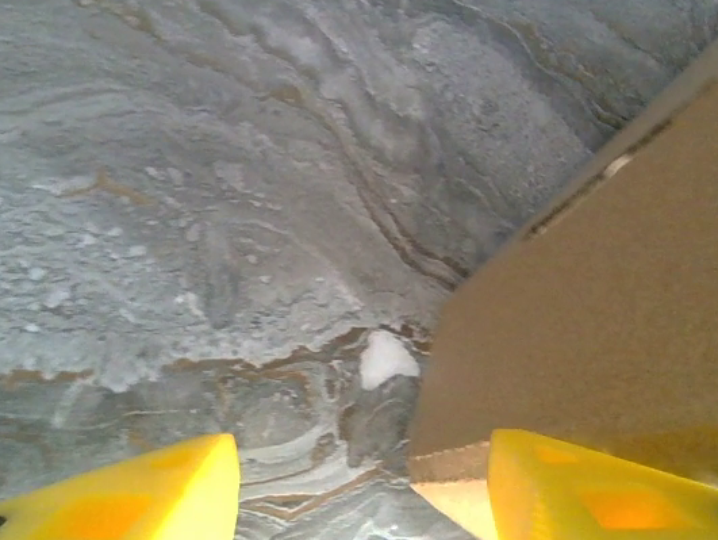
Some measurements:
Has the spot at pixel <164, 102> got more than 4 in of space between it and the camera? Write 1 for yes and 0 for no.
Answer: 1
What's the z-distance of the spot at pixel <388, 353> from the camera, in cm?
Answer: 17.3 cm
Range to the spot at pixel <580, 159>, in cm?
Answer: 23.0 cm
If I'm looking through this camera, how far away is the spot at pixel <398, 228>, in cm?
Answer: 18.2 cm
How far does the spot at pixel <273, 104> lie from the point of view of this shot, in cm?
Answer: 16.7 cm
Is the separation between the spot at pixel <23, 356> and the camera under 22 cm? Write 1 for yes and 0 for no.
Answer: 1
